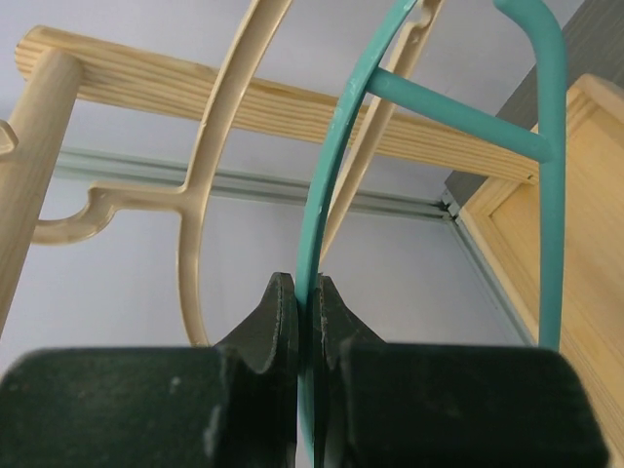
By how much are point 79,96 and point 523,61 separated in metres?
0.55

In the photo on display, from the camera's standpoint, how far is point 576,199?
0.47 metres

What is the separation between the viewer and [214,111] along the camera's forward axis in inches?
8.11

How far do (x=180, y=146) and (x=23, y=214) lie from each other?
0.36 metres

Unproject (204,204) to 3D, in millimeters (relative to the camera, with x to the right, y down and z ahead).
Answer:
(-68, -20, 240)

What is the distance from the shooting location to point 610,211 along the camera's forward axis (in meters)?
0.43

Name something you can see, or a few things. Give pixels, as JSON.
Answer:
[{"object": "stiff teal hanger", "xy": [331, 185]}]

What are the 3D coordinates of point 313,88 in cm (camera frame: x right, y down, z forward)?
(0.1, -19.3, 49.7)

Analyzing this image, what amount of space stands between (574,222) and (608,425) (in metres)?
0.23

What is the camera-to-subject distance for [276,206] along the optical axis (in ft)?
1.94

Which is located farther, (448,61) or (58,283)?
(448,61)

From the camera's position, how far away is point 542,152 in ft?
0.39

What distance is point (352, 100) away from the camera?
0.10 m

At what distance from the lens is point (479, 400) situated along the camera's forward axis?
0.102 feet

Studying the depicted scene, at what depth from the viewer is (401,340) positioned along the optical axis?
1.639 ft

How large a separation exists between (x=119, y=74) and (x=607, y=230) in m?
0.52

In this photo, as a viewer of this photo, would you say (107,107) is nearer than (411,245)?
Yes

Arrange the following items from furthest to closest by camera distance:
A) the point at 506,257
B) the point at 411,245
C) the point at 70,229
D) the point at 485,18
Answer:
the point at 411,245 > the point at 506,257 > the point at 485,18 > the point at 70,229
